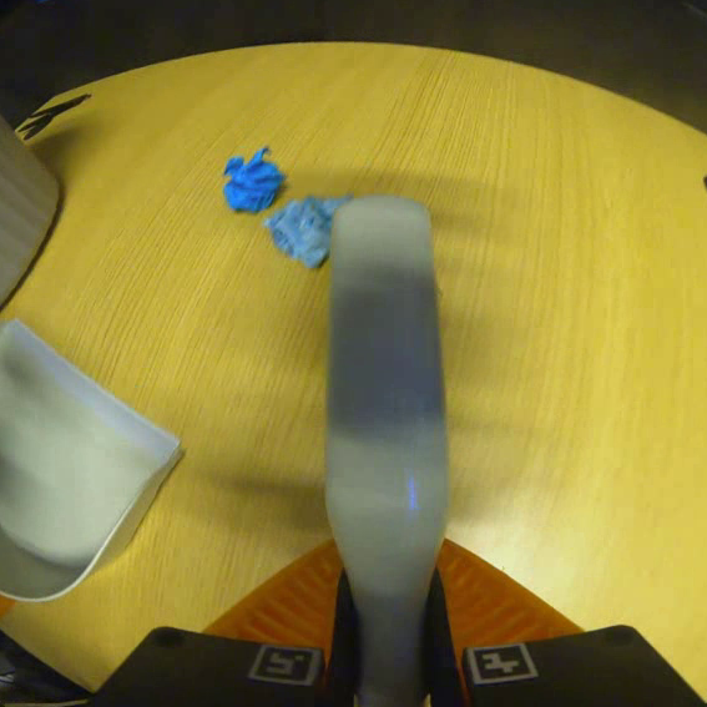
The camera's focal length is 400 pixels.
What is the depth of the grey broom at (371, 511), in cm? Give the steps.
Actual size ≈ 3.1 cm
Edge pixels: (328, 511), (445, 511)
Size in pixels = 445 - 328 = 117 px
Depth = focal length * actual size / size in pixels = 400 * 3.1 / 117 = 10.6 cm
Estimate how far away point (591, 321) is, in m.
0.187
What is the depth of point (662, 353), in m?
0.183
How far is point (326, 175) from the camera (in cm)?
20.6
